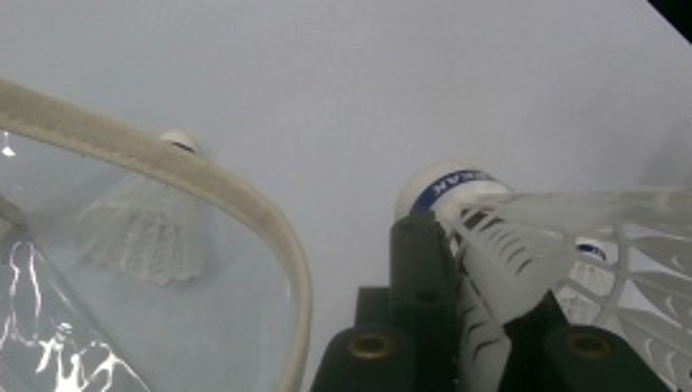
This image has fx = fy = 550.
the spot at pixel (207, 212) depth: 12.7 inches
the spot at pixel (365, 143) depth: 14.4 inches
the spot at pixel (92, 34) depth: 13.6 inches
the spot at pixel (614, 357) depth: 2.6 inches
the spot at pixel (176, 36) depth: 14.1 inches
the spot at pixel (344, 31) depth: 15.5 inches
